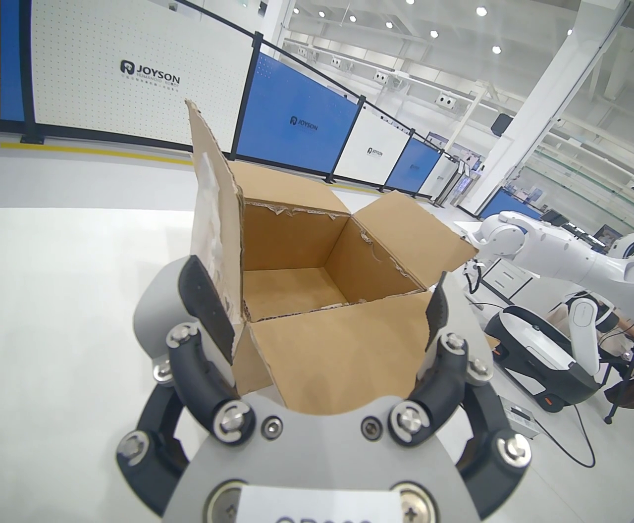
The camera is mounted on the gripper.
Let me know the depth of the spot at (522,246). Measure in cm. 51.2
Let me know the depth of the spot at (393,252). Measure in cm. 42.5
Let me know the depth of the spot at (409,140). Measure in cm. 388.1
